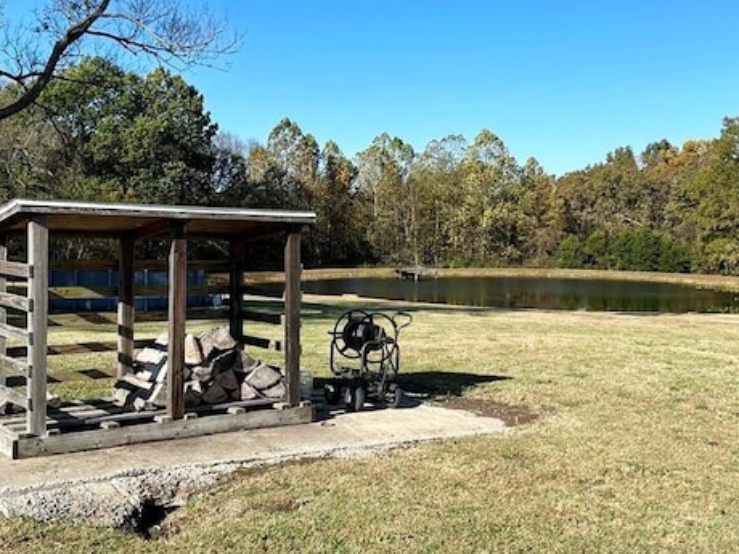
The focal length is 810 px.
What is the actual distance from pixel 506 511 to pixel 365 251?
183 ft

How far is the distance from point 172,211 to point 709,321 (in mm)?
15385

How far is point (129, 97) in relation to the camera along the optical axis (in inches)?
1639

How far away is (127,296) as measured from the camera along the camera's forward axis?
7031 millimetres

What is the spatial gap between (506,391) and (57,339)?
789cm

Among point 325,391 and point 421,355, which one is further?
point 421,355

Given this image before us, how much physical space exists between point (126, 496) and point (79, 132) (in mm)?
40943

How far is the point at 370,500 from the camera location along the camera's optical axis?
489 centimetres

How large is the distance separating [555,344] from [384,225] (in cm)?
4873

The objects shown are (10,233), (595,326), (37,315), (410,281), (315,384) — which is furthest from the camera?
(410,281)

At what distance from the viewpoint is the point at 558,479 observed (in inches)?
212

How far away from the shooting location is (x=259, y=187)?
164 ft

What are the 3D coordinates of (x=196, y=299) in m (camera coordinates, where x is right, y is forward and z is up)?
(-1.62, 7.69, -0.21)

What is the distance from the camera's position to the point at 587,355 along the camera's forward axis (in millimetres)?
11554

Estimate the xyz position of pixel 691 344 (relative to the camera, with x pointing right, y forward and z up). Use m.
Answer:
(5.39, 13.31, -1.13)

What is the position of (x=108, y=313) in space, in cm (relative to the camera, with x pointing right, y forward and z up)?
(-239, 755, -34)

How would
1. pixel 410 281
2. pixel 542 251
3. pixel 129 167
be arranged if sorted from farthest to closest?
pixel 542 251 → pixel 410 281 → pixel 129 167

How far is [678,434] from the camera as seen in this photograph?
22.3ft

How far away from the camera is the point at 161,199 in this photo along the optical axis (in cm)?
3930

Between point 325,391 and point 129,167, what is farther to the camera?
point 129,167

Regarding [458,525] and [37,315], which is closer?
[458,525]

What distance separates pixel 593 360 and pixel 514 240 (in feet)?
177

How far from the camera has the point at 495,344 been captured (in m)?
12.9
